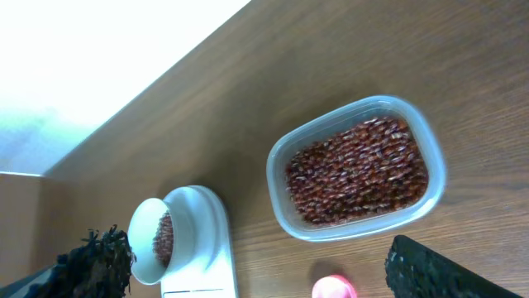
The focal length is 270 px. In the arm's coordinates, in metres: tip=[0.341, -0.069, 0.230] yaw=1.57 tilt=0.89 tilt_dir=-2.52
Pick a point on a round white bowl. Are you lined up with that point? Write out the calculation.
Round white bowl: pixel (150, 271)
Going straight down, the gripper lands at: (377, 230)
Offset right in the image ≈ -0.331 m
Offset up in the image ≈ -0.070 m
Image right, in the arm's axes = (cos(yaw), sin(yaw)) = (cos(1.57), sin(1.57)) = (0.001, 1.000)
Image up, in the arm's axes = (-sin(yaw), cos(yaw)) = (-1.000, 0.001)
Move = offset right × image right + offset up × image up = -0.331 × (0.001, 1.000) + (-0.070) × (-1.000, 0.001) = (0.070, -0.331) m
Target = tip + move = (0.341, -0.069) + (0.070, -0.331) = (0.411, -0.400) m
Length of the move = √(0.070² + (-0.331)²) = 0.338 m
Lined up (within 0.02 m)? 0.338 ≥ 0.02, so no
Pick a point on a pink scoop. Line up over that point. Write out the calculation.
Pink scoop: pixel (333, 286)
Going straight down, the gripper lands at: (377, 230)
Offset right in the image ≈ -0.070 m
Offset up in the image ≈ -0.065 m
Image right, in the arm's axes = (cos(yaw), sin(yaw)) = (cos(1.57), sin(1.57)) = (0.001, 1.000)
Image up, in the arm's axes = (-sin(yaw), cos(yaw)) = (-1.000, 0.001)
Move = offset right × image right + offset up × image up = -0.070 × (0.001, 1.000) + (-0.065) × (-1.000, 0.001) = (0.065, -0.070) m
Target = tip + move = (0.341, -0.069) + (0.065, -0.070) = (0.406, -0.139) m
Length of the move = √(0.065² + (-0.070)²) = 0.096 m
Lined up already (within 0.02 m)? 0.096 ≥ 0.02, so no
